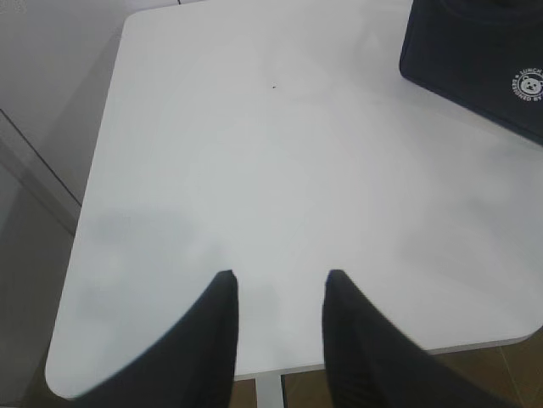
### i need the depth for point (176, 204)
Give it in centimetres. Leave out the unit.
40.3

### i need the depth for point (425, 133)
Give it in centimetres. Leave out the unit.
42.7

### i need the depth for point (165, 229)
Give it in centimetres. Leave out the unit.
38.7

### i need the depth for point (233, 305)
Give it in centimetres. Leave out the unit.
10.6

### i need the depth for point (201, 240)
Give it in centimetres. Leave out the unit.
37.6

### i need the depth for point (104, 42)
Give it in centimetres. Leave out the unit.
60.1

